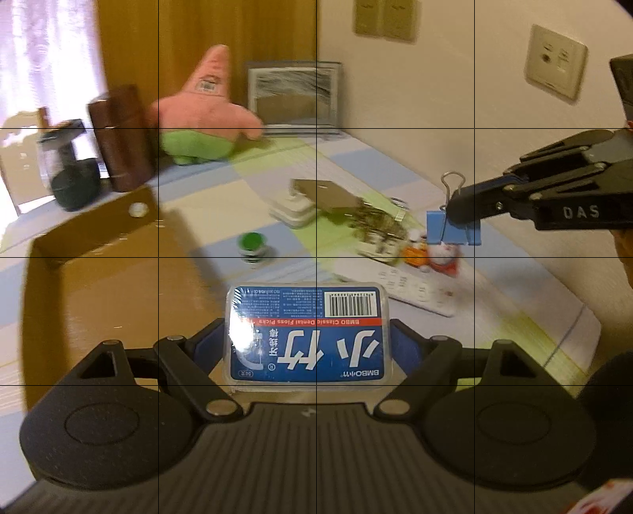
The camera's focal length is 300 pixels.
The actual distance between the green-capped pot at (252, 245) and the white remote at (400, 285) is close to 17.3cm.
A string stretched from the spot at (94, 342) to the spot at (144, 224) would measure 20.5cm.
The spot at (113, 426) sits 4.4cm from the camera.
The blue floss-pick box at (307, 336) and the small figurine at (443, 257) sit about 24.9cm from each other.
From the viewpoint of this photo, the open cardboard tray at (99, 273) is 33.3cm away.
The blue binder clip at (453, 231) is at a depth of 19.0cm.
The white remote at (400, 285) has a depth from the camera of 31.4cm.
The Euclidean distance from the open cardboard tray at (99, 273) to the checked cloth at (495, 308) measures 51.8cm.
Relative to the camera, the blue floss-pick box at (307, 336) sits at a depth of 13.6cm.
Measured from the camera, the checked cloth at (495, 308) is 30.3cm away.
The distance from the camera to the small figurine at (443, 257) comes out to 32.3cm.
